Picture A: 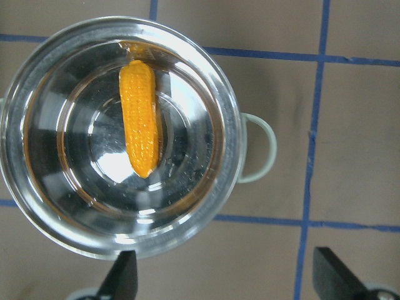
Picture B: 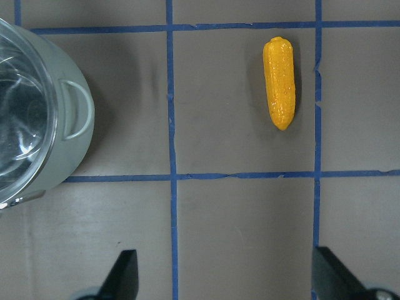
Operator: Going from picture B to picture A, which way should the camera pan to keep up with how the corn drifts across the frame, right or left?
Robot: left
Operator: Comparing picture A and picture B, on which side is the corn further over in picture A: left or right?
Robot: left
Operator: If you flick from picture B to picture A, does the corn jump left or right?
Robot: left
